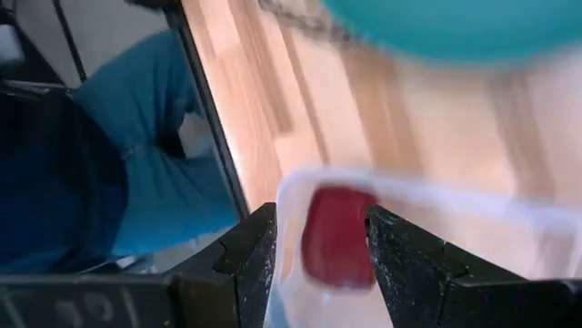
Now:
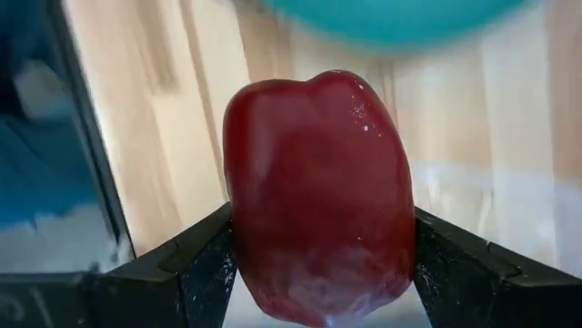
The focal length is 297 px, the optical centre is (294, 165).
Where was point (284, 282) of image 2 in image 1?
moved
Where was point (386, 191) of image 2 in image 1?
moved
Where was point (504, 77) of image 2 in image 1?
out of view
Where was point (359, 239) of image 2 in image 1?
moved
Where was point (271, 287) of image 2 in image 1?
moved
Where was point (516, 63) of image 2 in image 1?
out of view
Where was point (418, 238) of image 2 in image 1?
on the gripper
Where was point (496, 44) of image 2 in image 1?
out of view
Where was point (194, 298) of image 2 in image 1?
on the gripper
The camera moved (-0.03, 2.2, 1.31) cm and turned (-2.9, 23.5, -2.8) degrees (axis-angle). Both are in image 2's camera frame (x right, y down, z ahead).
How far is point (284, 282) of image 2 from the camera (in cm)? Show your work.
Same point in image 1: it moved, so can't triangulate
Depth ≈ 8.7 cm
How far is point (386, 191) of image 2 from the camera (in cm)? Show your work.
Same point in image 1: it moved, so can't triangulate
Depth ≈ 8.3 cm
